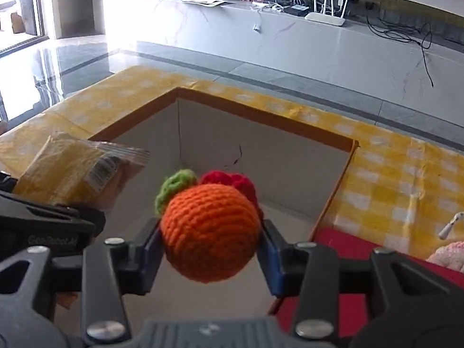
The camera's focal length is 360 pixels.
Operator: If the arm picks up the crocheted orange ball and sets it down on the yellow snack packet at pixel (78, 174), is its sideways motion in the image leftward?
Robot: yes
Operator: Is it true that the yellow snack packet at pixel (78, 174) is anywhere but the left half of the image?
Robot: no
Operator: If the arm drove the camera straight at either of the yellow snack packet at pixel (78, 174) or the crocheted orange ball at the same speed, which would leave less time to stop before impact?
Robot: the crocheted orange ball
